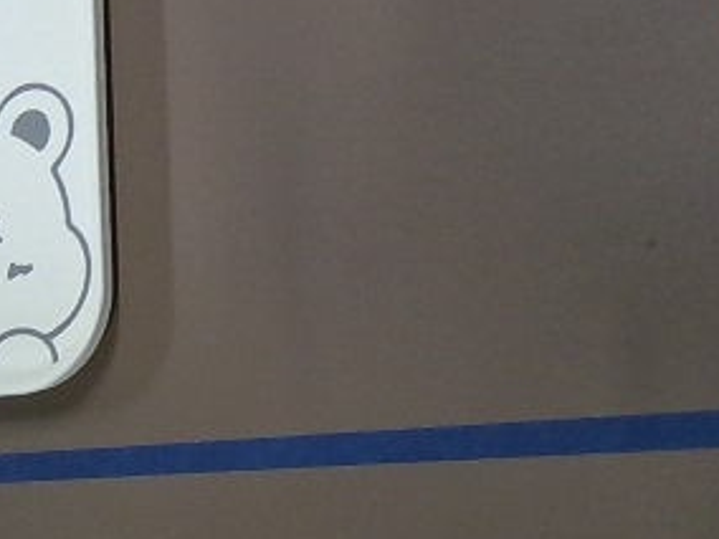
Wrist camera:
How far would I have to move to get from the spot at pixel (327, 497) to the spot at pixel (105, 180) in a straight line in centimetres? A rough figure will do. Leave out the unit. 13
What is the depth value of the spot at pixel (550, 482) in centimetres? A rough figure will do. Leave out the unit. 33
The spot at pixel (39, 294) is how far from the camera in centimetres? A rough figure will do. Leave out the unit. 40
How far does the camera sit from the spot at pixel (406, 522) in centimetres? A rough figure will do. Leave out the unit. 34
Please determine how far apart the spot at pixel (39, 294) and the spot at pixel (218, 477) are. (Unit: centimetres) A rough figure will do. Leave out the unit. 9
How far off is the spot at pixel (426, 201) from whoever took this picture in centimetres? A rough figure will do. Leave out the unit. 36
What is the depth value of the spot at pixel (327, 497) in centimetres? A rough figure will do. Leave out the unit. 36
